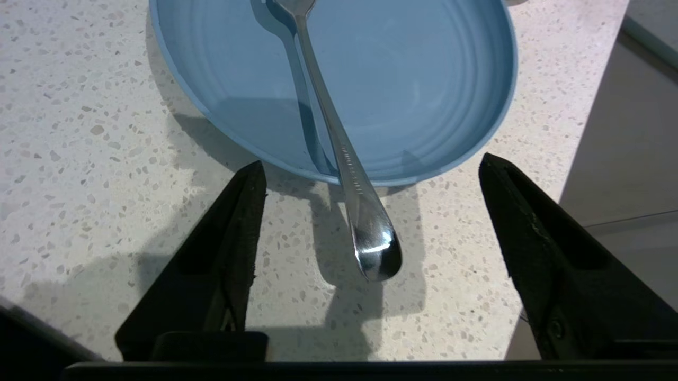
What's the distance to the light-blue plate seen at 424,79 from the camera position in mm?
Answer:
209 millimetres
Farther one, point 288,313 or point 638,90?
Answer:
point 638,90
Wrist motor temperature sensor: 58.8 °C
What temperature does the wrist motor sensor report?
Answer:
58.8 °C
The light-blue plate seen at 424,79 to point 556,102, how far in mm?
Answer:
107 millimetres
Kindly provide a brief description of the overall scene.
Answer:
A light-blue plate rests on a pale, speckled surface, with a shiny metal utensil lying across its rim. Two black gripper fingers extend into view from the lower left and lower right, and shadows fall across the surface and the plate.
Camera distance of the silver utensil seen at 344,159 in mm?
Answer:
165 millimetres
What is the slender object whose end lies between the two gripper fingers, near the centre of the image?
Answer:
A metal utensil
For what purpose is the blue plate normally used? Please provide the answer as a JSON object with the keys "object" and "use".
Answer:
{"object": "blue plate", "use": "holding or serving food"}
